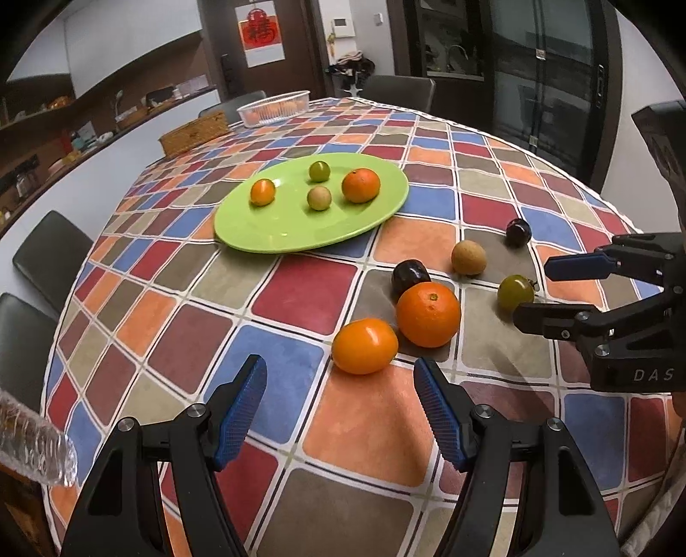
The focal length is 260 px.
Input: Next: depth of the spot at (169, 109) minus depth of the spot at (509, 400). In mm, please. Answer in a sentence.
Output: How much farther the spot at (169, 109) is than the spot at (509, 400) from the camera: 1076 millimeters.
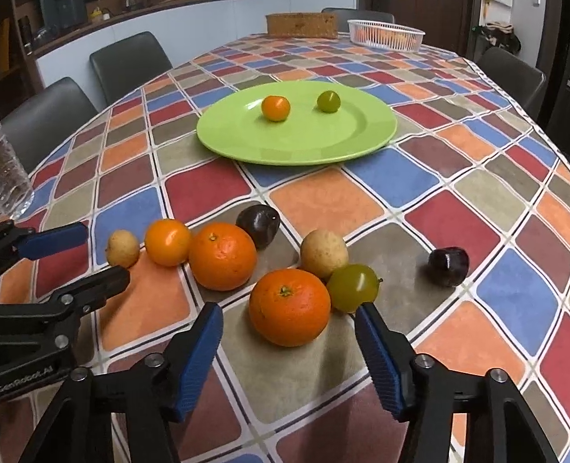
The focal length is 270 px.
Input: Next: depth of the spot at (105, 126) minus depth of the spot at (55, 234). In mm, please. Answer in a sentence.
Output: How much farther the spot at (105, 126) is than the spot at (55, 234) from the camera: 240 millimeters.
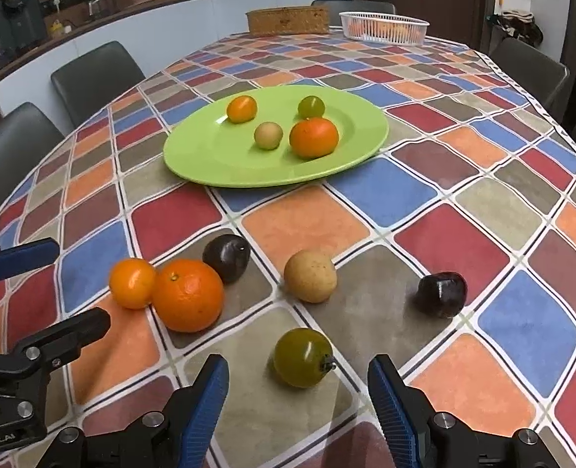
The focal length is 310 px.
Input: Next: depth of the spot at (109, 151) minus depth of the spot at (277, 446). In mm, please. Answer in a sentence.
Output: How much farther the spot at (109, 151) is than the spot at (277, 446) from the camera: 237 millimeters.
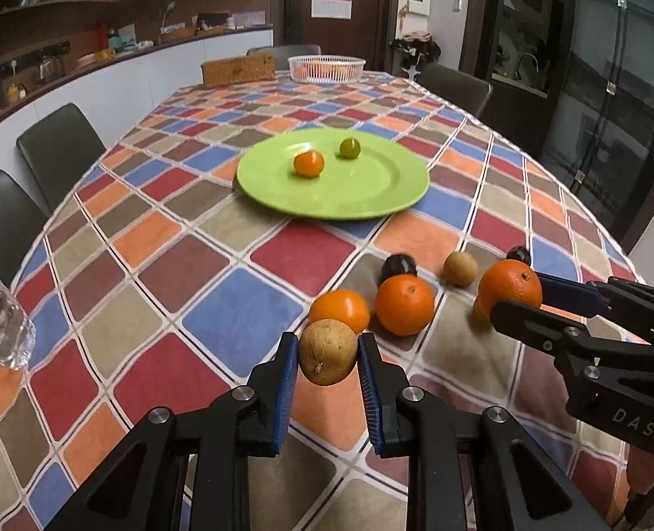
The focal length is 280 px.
Input: Next: depth of the spot at (494, 179) minus depth of the spot at (328, 395). In mm, please. Answer in a sentence.
Output: How much farther the spot at (494, 179) is than the spot at (328, 395) from the camera: 202 millimeters.
